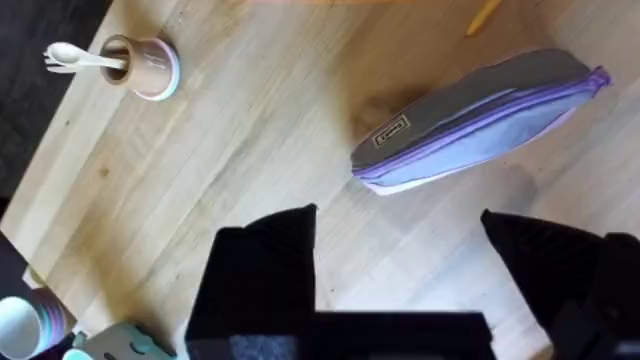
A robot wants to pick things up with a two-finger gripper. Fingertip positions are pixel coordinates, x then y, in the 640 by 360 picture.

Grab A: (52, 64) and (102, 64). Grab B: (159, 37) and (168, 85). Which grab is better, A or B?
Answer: A

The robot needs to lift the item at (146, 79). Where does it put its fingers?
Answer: [[84, 34], [98, 87]]

